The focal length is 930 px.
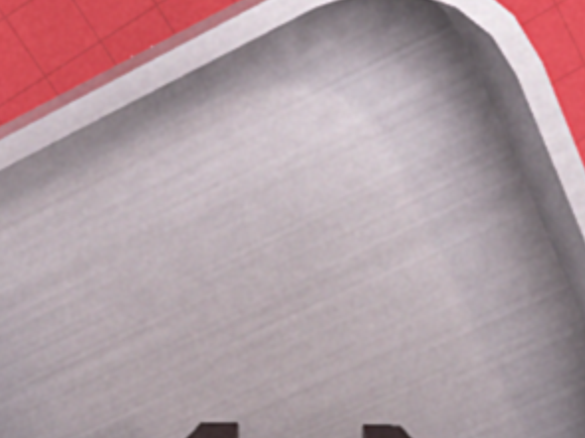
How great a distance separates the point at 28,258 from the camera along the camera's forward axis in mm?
167

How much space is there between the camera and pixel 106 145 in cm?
16.1

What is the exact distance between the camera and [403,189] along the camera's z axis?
16.3 centimetres

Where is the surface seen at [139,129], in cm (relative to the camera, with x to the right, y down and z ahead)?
(-2.6, -1.5, 16.0)

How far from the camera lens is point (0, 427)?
0.176 meters

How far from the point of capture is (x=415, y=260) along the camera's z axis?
16.7 cm

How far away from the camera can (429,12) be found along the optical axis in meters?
0.155

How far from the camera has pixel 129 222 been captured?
16.5 centimetres

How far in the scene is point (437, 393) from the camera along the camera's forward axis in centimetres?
17.5

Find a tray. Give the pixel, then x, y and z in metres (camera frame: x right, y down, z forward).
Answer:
(225, 292), at (-0.012, 0.013, 0.169)
